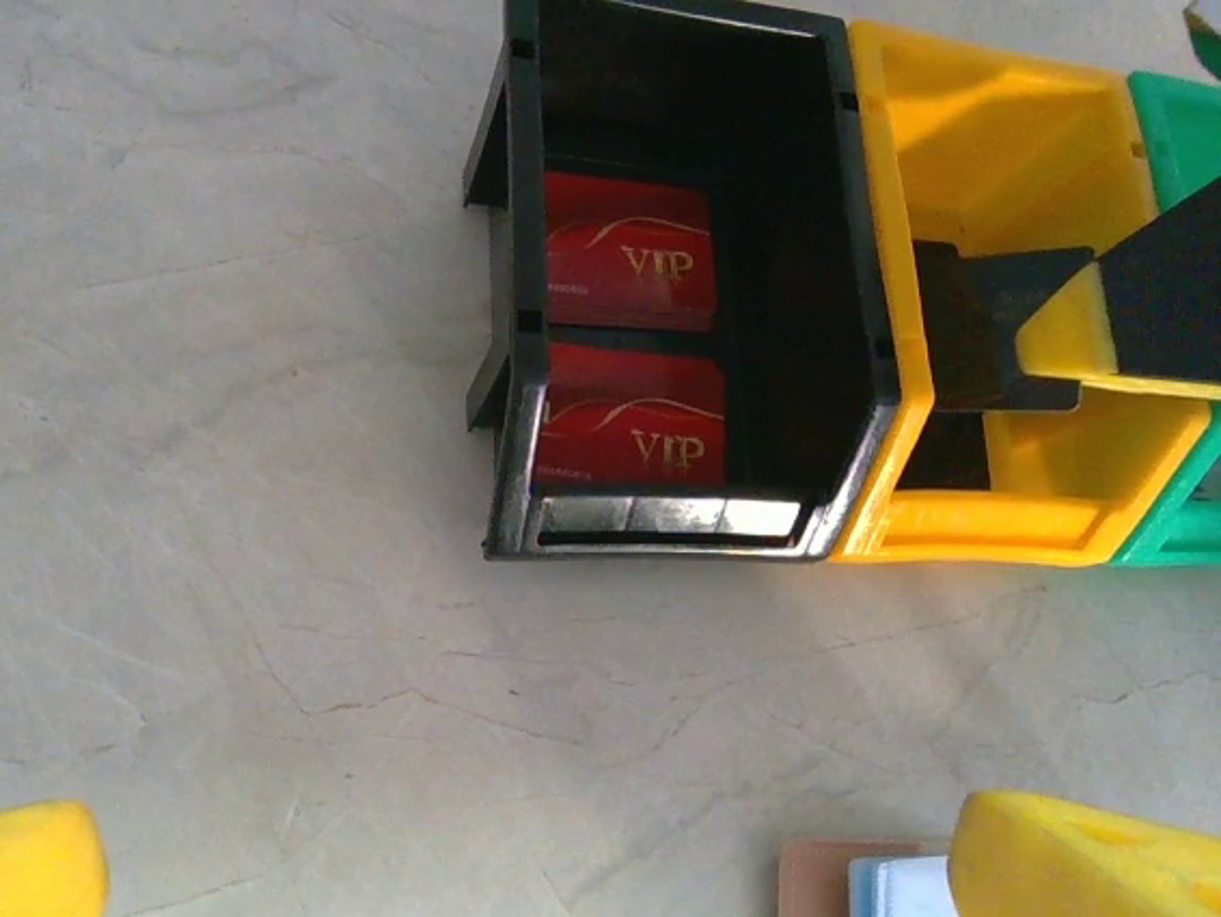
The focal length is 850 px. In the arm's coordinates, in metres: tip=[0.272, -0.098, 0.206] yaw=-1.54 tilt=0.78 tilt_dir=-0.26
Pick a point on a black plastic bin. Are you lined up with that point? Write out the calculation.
Black plastic bin: pixel (725, 98)
Going straight down, the gripper lands at: (365, 794)
Offset right in the picture ≈ 0.115 m
Offset up in the picture ≈ 0.242 m
Picture right, in the arm's axes = (cos(yaw), sin(yaw)) = (cos(-1.54), sin(-1.54)) = (0.031, -1.000)
Picture up, in the arm's axes = (-sin(yaw), cos(yaw)) = (1.000, 0.031)
Move = offset right × picture right + offset up × picture up = 0.115 × (0.031, -1.000) + 0.242 × (1.000, 0.031) = (0.246, -0.107) m
New position = tip + move = (0.272, -0.098) + (0.246, -0.107) = (0.518, -0.205) m
Length of the move = √(0.246² + (-0.107)²) = 0.268 m
Lined up (within 0.02 m)? 0.268 ≥ 0.02, so no
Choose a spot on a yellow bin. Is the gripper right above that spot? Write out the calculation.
Yellow bin: pixel (997, 152)
Going straight down, the gripper lands at: (365, 794)
Offset right in the picture ≈ 0.238 m
Offset up in the picture ≈ 0.243 m
Picture right, in the arm's axes = (cos(yaw), sin(yaw)) = (cos(-1.54), sin(-1.54)) = (0.031, -1.000)
Picture up, in the arm's axes = (-sin(yaw), cos(yaw)) = (1.000, 0.031)
Move = offset right × picture right + offset up × picture up = 0.238 × (0.031, -1.000) + 0.243 × (1.000, 0.031) = (0.250, -0.230) m
New position = tip + move = (0.272, -0.098) + (0.250, -0.230) = (0.522, -0.328) m
Length of the move = √(0.250² + (-0.230)²) = 0.340 m
Lined up (within 0.02 m)? 0.340 ≥ 0.02, so no
